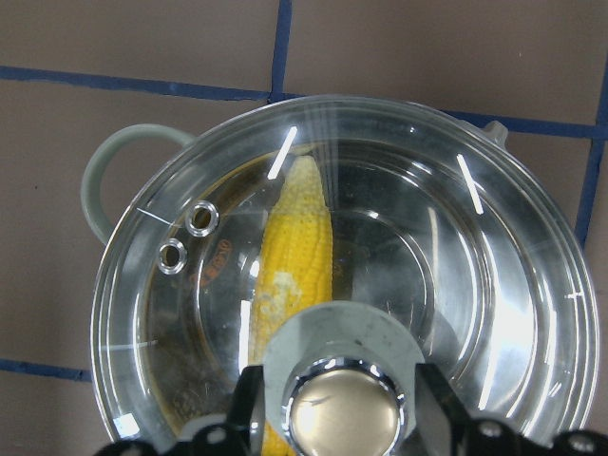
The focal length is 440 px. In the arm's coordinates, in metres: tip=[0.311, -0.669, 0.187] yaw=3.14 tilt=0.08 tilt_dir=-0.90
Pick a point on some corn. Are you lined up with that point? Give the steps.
Corn: at (294, 275)
Where the gripper would land: (338, 387)
Error right in the image ≈ -0.022 m
Error up in the image ≈ 0.027 m
Image right, in the arm's axes = (cos(yaw), sin(yaw)) = (cos(3.14), sin(3.14)) = (-1.000, 0.002)
Image up, in the arm's axes = (-sin(yaw), cos(yaw)) = (-0.002, -1.000)
Move = error right * image right + error up * image up = -0.022 * (-1.000, 0.002) + 0.027 * (-0.002, -1.000) = (0.022, -0.027) m
New position = tip + move = (0.311, -0.669) + (0.022, -0.027) = (0.333, -0.696) m
Distance to move = sqrt(0.022^2 + (-0.027)^2) = 0.035 m
Lined up (within 0.02 m)? 0.035 >= 0.02, so no
